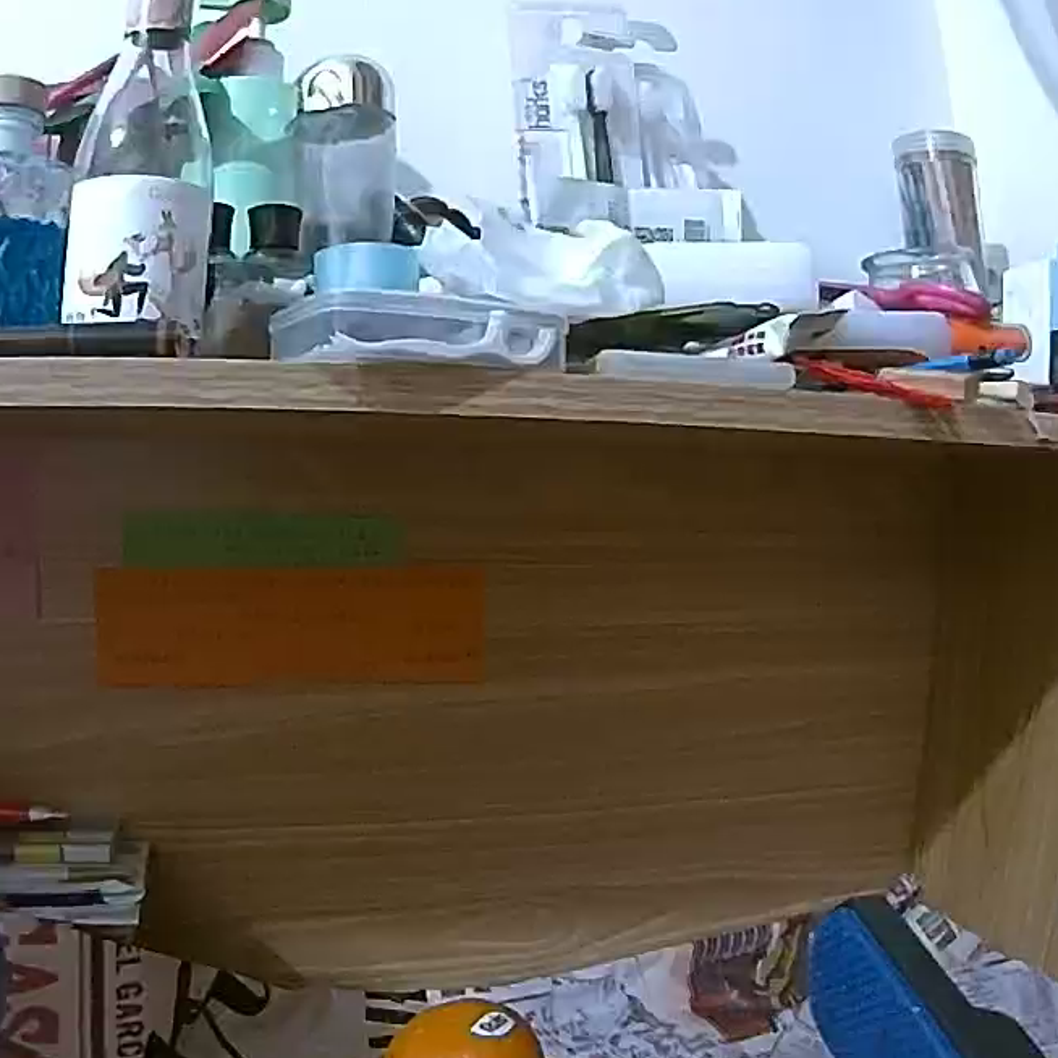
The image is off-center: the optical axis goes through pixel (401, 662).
- With axes x right, y down, z forward, give the vector in inches that goes from the camera to the sticker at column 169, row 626.
= [-4.9, 0.1, 19.8]
